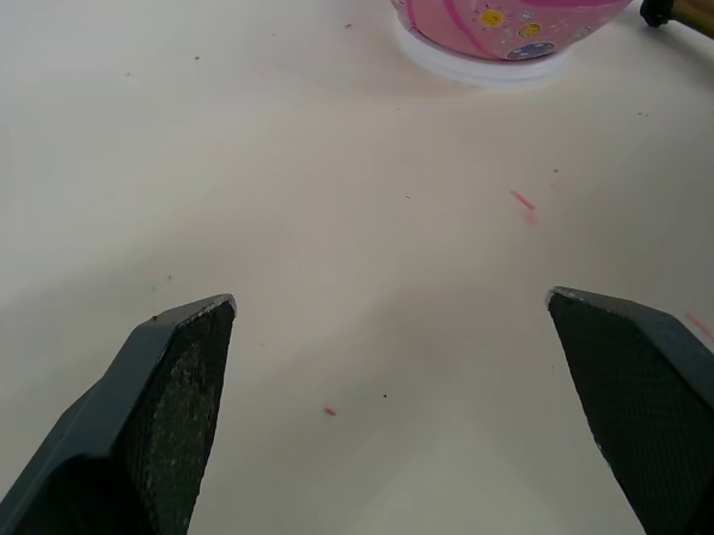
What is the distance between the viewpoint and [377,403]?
0.15 meters

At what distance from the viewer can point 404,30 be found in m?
0.30

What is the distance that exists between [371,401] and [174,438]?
3.42 inches

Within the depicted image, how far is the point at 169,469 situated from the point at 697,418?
0.07 meters

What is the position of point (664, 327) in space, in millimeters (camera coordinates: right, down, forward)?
(48, 9, 74)

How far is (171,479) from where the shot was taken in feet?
0.22

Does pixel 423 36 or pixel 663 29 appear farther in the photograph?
pixel 663 29

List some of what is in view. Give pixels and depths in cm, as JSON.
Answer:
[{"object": "ball", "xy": [502, 8], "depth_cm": 23.3}]

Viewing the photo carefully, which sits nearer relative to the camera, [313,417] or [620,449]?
[620,449]

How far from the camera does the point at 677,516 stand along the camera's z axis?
6.6 centimetres

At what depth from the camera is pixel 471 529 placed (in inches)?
4.42

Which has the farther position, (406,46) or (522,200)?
(406,46)

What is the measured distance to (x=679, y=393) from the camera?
0.213ft

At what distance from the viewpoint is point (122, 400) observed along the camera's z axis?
6.0 cm

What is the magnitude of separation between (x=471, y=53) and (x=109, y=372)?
26.8 cm

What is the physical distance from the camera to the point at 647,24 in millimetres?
358

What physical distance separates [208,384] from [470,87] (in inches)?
9.93

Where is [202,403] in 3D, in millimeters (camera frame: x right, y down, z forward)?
(-26, 23, 80)
